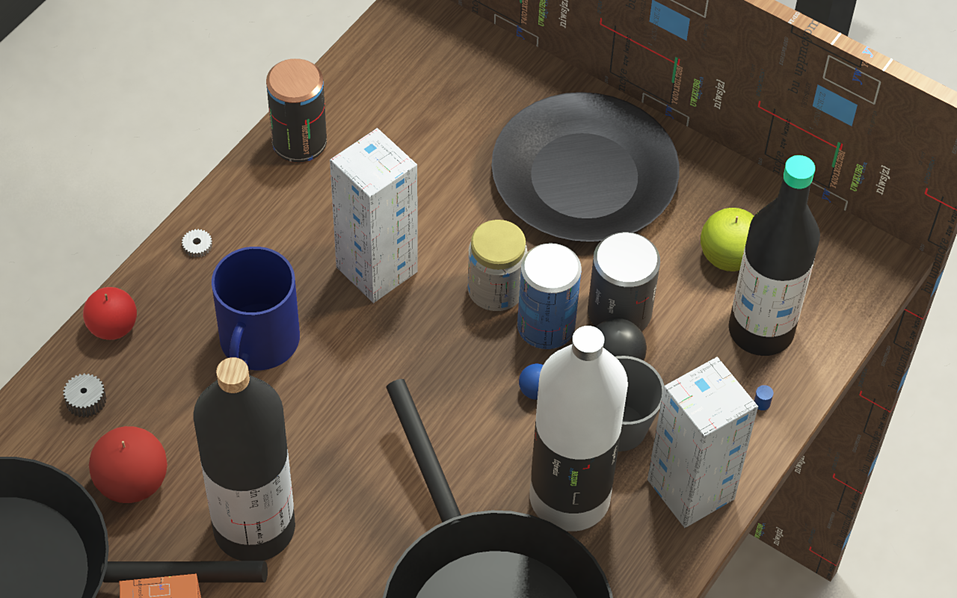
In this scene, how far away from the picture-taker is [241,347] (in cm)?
235.4

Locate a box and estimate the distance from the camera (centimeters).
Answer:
(701, 441), 213.9 centimeters

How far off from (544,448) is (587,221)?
419 mm

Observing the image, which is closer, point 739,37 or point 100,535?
point 100,535

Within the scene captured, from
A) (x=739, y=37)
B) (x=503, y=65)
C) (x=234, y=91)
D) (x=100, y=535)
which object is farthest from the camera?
(x=234, y=91)

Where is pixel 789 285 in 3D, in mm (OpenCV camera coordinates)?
(336, -15, 2299)

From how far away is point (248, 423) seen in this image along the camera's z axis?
205.1 cm

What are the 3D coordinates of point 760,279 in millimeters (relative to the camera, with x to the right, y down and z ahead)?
(305, -21, 2301)

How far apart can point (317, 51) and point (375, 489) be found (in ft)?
5.174

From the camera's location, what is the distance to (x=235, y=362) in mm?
2028

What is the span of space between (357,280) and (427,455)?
0.885 feet

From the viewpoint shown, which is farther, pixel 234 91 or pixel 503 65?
pixel 234 91

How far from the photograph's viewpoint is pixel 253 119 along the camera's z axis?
3.651m

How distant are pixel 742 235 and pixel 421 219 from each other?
1.238ft

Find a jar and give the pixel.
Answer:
[496,264]

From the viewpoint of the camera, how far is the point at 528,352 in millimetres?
2410

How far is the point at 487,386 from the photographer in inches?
93.87

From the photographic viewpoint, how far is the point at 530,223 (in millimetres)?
2481

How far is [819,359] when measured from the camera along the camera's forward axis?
95.02 inches
